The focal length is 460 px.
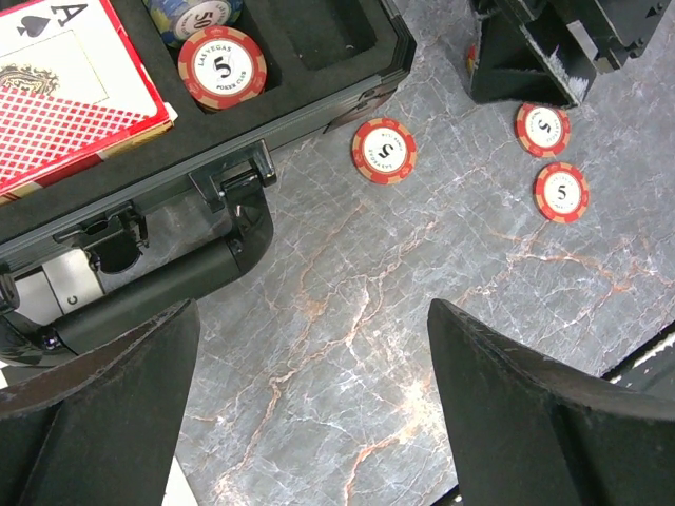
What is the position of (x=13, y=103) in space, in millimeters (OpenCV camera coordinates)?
(-124, -57, 168)

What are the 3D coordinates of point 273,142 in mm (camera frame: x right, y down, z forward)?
(-30, -52, 215)

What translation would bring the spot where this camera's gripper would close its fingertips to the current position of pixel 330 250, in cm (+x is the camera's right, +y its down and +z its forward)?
(0.4, -2.1, 11.3)

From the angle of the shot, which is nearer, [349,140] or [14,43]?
[14,43]

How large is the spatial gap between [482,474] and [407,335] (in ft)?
0.550

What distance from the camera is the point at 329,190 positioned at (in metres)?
0.265

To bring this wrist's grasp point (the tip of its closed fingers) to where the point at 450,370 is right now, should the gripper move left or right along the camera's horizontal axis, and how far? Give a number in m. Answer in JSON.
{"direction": "right", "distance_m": 0.039}

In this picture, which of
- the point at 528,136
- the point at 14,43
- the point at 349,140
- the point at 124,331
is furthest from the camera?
the point at 528,136

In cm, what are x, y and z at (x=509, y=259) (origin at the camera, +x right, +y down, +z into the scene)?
(10.8, 0.4, 29.0)

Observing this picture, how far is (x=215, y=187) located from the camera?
197mm

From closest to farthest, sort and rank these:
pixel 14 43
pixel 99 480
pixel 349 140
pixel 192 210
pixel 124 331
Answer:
pixel 99 480
pixel 14 43
pixel 124 331
pixel 192 210
pixel 349 140

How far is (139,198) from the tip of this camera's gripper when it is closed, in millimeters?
95

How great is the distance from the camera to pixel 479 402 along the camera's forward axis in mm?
104

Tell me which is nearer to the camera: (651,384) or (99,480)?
(99,480)

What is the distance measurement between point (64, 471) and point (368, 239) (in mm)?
214

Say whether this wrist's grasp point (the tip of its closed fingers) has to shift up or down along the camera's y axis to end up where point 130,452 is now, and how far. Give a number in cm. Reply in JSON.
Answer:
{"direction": "down", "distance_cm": 2.2}

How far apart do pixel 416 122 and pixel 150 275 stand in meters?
0.177

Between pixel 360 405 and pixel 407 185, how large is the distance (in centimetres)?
13.2

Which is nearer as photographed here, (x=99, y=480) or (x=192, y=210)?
(x=99, y=480)

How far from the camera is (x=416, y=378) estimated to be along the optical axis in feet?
0.885

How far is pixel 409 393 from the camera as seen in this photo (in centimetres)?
26.8

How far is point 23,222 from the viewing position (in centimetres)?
17.3

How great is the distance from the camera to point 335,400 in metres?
0.258

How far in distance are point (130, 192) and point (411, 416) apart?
0.195 meters

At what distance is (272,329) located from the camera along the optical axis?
252mm

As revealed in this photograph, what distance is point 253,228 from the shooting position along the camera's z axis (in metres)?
0.220

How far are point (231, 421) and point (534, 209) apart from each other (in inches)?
8.83
